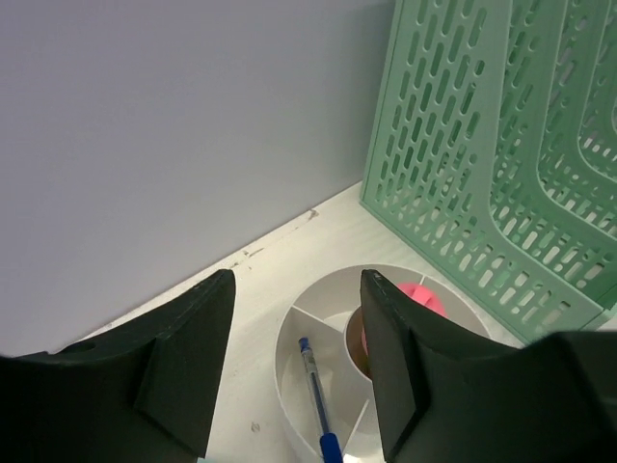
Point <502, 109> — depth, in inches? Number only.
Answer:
13.8
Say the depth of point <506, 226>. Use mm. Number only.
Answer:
433
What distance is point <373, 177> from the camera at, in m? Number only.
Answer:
0.420
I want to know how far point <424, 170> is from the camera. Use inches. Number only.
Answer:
13.9
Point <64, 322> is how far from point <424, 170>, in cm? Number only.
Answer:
34.6
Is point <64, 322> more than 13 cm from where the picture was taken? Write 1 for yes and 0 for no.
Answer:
1
